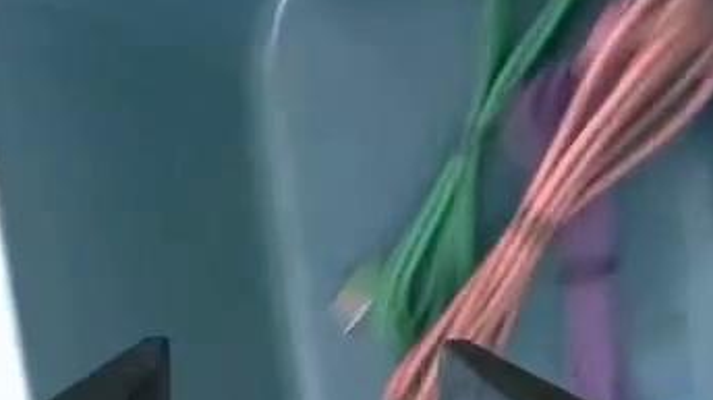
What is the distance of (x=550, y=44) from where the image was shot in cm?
22.4

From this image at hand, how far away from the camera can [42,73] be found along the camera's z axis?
194mm

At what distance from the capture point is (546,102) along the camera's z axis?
225mm

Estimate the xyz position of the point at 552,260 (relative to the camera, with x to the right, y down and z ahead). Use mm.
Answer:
(65, 21, 236)

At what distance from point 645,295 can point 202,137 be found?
0.166m

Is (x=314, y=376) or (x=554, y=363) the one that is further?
(x=314, y=376)

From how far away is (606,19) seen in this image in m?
0.204

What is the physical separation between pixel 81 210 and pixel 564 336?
0.541 ft

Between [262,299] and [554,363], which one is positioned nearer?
[554,363]

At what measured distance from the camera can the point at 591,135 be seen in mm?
213

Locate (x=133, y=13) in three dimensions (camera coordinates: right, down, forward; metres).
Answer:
(-0.076, -0.064, 0.226)

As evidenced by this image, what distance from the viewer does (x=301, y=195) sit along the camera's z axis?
0.280 metres

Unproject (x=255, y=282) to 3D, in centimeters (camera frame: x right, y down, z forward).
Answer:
(-4.2, 3.5, 27.7)

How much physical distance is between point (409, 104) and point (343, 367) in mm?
110

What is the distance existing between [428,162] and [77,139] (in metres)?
0.124

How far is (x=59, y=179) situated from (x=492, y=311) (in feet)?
0.485

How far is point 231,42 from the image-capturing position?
27.4cm

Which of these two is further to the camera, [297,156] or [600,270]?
[297,156]

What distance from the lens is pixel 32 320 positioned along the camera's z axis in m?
0.186

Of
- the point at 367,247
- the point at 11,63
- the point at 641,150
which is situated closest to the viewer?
the point at 11,63

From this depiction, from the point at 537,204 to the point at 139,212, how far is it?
0.132 metres

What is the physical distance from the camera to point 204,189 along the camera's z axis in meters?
0.259

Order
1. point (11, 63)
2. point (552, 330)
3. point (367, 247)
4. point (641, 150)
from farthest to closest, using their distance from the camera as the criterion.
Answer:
1. point (367, 247)
2. point (552, 330)
3. point (641, 150)
4. point (11, 63)
